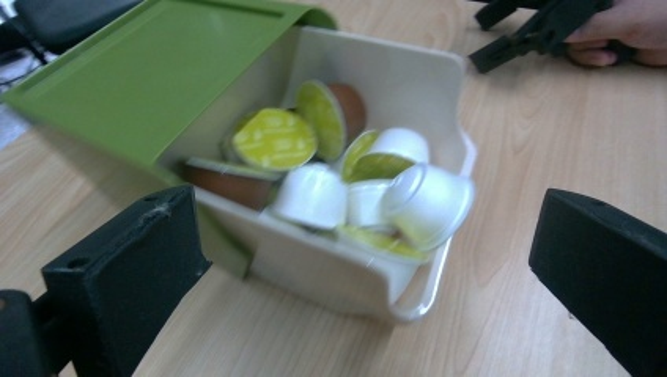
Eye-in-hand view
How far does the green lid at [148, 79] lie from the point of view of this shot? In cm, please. 18 cm
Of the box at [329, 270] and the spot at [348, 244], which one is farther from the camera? the spot at [348, 244]
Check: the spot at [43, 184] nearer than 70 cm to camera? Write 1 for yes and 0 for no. 1
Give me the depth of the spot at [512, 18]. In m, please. 0.40 m
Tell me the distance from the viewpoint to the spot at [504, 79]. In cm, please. 34 cm
